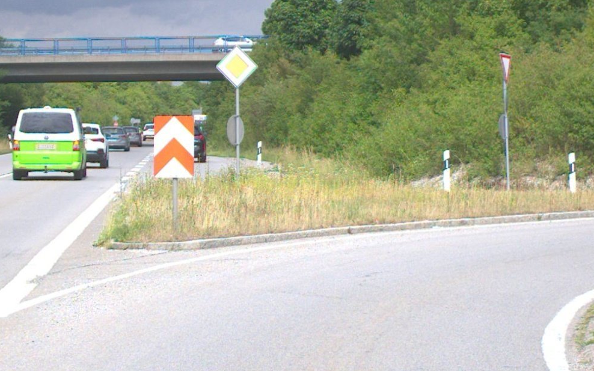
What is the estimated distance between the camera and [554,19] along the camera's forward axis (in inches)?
2358

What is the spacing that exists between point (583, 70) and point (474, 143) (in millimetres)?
4874

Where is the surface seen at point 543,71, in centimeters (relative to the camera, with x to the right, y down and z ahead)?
(617, -285, 5180)

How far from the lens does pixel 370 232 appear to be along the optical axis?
2756cm

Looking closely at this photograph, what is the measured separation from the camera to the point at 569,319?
16.2 m

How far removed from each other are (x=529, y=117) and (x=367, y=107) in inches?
916

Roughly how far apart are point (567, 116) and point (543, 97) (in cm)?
155

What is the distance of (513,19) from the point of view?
60352mm

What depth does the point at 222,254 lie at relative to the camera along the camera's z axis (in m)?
23.3

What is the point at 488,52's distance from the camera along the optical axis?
58.5 meters

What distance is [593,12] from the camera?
58.9 meters

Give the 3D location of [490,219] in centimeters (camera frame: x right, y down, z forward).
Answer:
(286, 50, 3055)

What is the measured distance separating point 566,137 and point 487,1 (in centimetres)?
1423

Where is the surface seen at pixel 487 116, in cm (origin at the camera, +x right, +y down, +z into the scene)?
(495, -176, 5349)

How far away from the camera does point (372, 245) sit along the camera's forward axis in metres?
25.1

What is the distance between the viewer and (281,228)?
1030 inches
